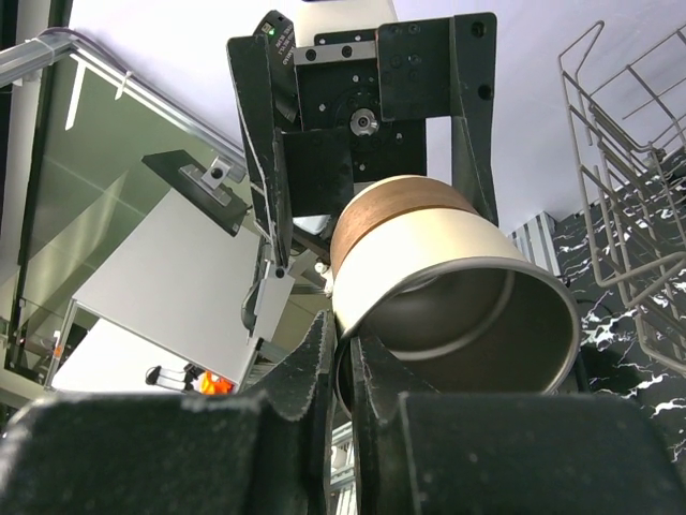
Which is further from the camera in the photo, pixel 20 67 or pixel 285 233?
pixel 20 67

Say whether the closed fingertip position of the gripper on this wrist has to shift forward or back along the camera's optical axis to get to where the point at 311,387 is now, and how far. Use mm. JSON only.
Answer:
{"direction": "back", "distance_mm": 69}

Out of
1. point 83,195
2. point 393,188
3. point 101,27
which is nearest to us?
point 393,188

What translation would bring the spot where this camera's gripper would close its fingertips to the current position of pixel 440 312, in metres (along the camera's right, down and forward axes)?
(0.041, 0.002, 0.030)

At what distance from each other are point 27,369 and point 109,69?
5.257 metres

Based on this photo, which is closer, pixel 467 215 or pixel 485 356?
pixel 467 215

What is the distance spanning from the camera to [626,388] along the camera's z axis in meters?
0.511

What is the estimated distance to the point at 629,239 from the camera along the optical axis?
2.068 feet

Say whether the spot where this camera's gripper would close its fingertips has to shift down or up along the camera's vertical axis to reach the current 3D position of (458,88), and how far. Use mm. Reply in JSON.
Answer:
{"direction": "up", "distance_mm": 108}

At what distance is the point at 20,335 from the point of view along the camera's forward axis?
5.073 m

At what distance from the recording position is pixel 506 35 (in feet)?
2.088

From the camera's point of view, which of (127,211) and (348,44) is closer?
(348,44)

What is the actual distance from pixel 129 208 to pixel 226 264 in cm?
166.2

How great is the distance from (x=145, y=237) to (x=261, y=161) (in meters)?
2.606

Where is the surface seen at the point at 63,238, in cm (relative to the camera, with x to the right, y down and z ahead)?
(-281.4, -23.2, 412.4)

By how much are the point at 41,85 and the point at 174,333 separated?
2.023 meters

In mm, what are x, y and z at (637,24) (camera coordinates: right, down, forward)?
(412, -338, 590)

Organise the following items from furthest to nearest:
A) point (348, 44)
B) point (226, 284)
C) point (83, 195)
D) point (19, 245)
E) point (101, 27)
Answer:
1. point (19, 245)
2. point (83, 195)
3. point (226, 284)
4. point (101, 27)
5. point (348, 44)

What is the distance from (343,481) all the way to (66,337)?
7.803 ft

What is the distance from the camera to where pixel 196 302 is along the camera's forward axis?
96.00 inches

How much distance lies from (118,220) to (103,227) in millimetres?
230

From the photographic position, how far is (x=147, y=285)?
2361 mm

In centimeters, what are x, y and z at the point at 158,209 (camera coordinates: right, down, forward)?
(-120.8, -33.4, 266.9)

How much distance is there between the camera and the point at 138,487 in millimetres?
30

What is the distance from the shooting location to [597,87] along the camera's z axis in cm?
64.0

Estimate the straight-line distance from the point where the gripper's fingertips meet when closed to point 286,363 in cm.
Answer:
5.6

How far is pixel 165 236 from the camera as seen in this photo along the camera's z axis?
8.478ft
